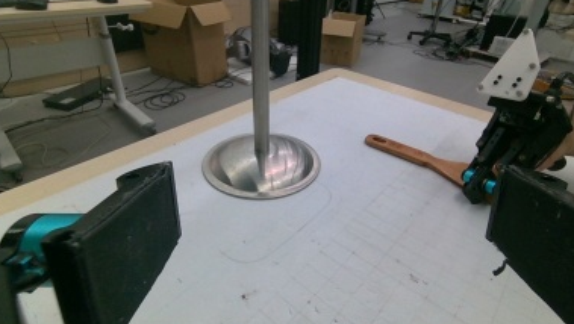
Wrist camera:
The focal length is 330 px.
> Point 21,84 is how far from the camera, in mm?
2075 millimeters
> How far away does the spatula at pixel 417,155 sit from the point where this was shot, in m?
0.433 meters
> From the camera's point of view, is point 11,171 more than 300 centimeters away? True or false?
false
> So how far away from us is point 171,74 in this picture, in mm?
2434 millimeters
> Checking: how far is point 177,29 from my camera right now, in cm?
217.5 centimeters
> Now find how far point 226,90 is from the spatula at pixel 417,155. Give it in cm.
202.3 centimeters
